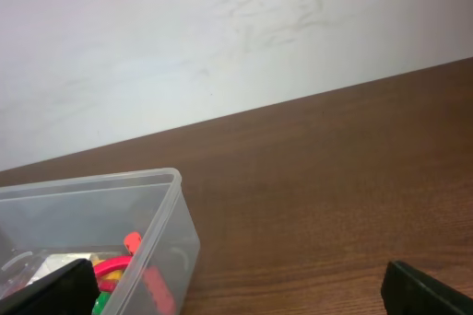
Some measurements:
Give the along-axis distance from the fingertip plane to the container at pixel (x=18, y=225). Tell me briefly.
Around 24.6cm to go.

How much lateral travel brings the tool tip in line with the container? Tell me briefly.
Roughly 28.6cm left.

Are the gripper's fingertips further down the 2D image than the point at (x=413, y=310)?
No.

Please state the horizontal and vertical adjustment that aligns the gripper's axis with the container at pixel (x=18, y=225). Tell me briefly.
It's 28.6cm left and 16.2cm down in the gripper's frame.

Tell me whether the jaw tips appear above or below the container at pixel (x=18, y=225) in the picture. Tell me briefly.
In the picture, the jaw tips are below the container at pixel (x=18, y=225).

